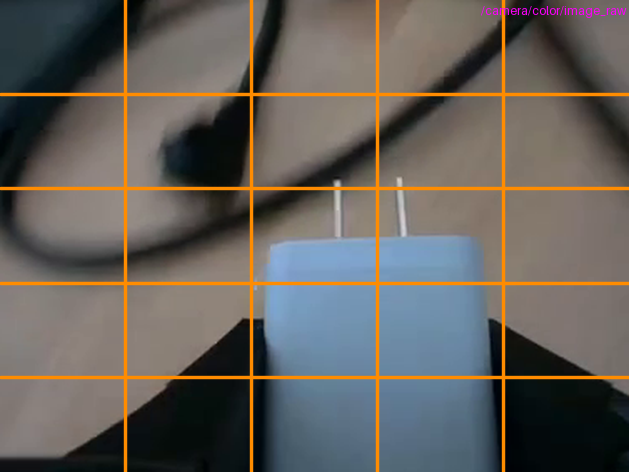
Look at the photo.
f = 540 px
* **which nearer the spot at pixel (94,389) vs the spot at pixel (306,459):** the spot at pixel (306,459)
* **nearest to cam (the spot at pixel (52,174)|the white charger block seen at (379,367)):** the white charger block seen at (379,367)
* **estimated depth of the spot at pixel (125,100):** 31.1 centimeters
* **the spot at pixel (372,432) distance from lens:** 8.6 centimeters
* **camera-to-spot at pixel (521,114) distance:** 21.9 centimeters
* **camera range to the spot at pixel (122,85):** 32.1 centimeters
